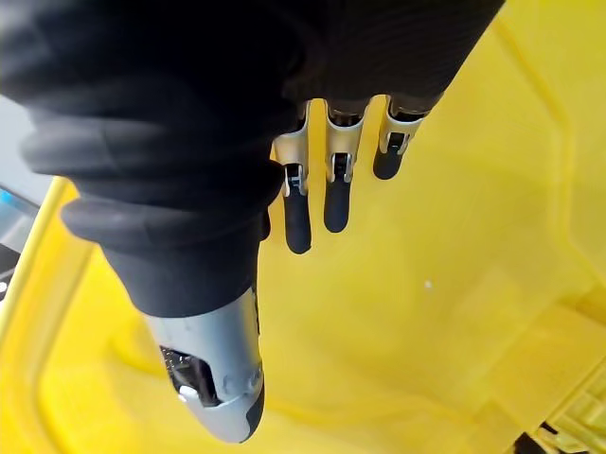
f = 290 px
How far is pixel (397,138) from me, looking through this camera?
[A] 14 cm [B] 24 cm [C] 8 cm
A

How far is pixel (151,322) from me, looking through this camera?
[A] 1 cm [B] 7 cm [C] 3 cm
B

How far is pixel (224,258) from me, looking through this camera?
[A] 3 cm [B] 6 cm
B

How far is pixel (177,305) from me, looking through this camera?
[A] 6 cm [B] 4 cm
A

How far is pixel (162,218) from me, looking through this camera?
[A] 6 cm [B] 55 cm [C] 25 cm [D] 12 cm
A

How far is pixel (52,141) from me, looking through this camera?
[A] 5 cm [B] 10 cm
A

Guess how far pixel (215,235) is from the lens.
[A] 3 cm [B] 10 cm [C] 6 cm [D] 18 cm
C

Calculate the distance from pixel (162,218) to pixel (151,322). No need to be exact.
3 cm

